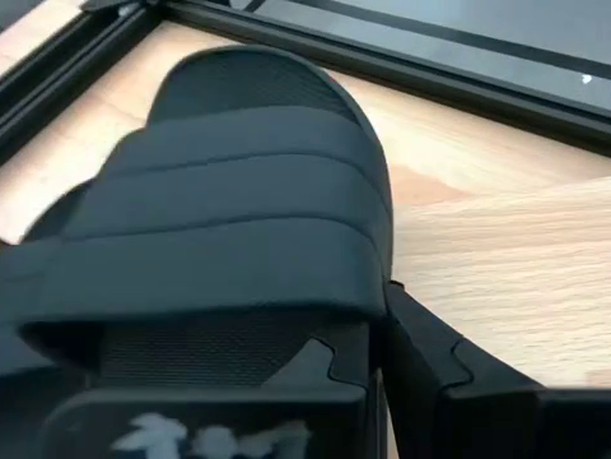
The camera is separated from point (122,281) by 4.6 inches.
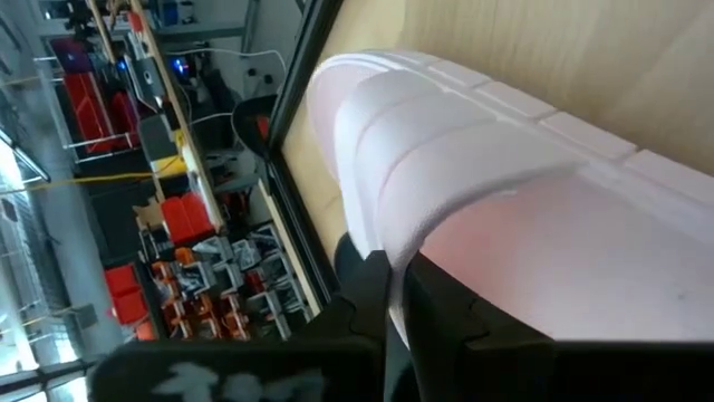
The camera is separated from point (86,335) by 158.9 inches.
